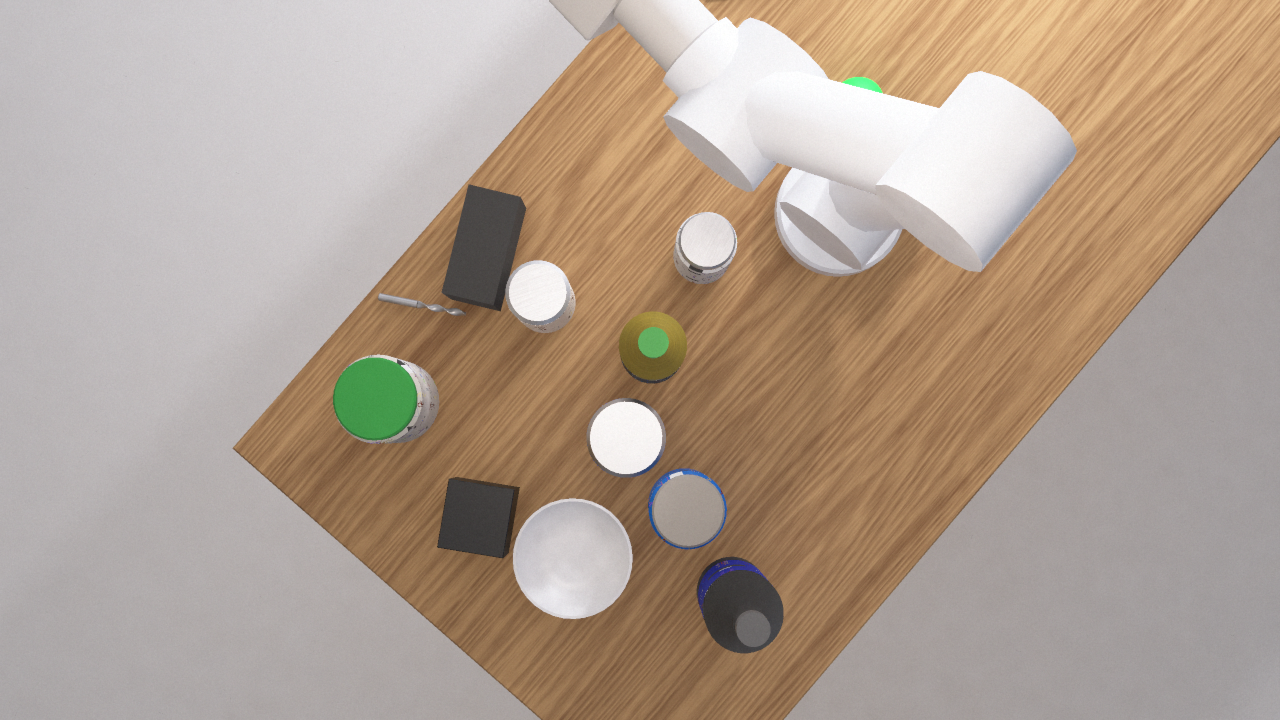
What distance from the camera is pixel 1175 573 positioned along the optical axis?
7.173ft

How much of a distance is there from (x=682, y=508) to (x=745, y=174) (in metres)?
0.355

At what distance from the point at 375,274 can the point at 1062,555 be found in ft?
3.698

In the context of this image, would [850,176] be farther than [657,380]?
No

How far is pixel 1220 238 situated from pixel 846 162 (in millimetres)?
1262

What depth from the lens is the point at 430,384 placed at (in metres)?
1.529

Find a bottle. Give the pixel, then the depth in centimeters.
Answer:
(652,347), 140.7 centimeters

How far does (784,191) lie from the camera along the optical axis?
1.552m

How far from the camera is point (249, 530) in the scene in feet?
7.182

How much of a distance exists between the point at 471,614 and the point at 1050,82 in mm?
861

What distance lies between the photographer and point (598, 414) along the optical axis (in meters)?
1.541

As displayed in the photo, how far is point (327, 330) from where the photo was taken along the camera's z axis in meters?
2.204

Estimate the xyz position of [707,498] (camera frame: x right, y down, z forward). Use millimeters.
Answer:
(67, 137, 1434)

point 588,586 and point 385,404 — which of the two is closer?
point 385,404

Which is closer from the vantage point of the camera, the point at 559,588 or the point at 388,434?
the point at 388,434

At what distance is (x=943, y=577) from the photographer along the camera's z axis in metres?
2.186

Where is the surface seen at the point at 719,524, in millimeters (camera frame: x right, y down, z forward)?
(79, 163, 1433)

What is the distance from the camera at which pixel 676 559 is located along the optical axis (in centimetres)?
156.8
